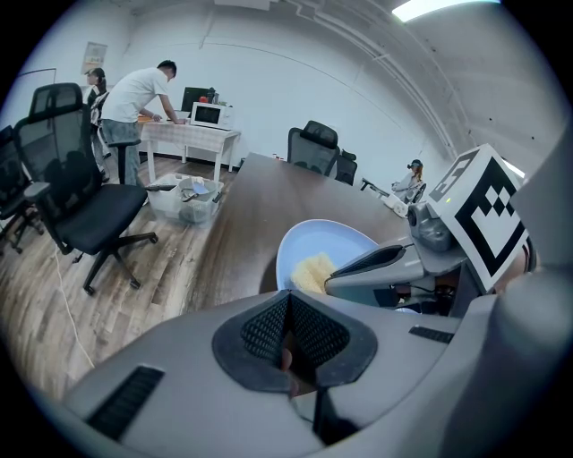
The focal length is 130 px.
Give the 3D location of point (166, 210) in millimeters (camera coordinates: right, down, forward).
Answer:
(-1127, -138, 999)

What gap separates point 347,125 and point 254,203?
114.09 inches

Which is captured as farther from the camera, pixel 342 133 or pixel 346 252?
pixel 342 133

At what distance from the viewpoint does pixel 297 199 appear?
0.369 metres

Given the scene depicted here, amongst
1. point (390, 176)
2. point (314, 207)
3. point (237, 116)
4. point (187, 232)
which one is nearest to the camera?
point (314, 207)

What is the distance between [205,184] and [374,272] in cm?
150.2

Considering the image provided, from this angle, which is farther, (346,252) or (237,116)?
(237,116)

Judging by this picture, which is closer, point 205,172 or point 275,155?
point 205,172

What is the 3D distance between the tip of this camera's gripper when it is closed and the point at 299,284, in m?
0.034

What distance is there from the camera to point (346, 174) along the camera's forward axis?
2270 mm

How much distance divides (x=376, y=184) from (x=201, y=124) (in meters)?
3.572

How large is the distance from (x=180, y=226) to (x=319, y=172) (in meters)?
1.439

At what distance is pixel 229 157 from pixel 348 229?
8.617 feet

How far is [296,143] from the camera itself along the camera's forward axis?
111.5 centimetres

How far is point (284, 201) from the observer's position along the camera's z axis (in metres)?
0.330

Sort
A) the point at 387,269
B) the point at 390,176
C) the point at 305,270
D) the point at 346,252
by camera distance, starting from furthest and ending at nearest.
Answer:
the point at 390,176 → the point at 346,252 → the point at 305,270 → the point at 387,269

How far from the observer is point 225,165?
7.560 feet

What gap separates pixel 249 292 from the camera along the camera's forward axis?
13.9cm

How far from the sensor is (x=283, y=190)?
0.383 meters

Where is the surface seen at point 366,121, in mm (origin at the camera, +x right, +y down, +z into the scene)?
(1571, -2094, 2084)

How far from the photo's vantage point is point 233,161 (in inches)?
89.39

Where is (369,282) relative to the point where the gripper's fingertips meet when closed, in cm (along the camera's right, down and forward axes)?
(6.1, -0.5, -1.0)

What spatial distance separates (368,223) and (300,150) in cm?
100.7

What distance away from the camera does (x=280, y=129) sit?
207.1 centimetres

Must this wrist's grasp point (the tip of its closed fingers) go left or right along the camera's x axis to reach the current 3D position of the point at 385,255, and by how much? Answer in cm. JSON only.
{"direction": "right", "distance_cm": 10.3}

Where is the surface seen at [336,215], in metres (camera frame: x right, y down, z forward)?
(0.140, -0.030, 0.380)

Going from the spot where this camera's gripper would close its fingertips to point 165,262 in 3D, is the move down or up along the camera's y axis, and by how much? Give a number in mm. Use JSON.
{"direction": "down", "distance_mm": 221}
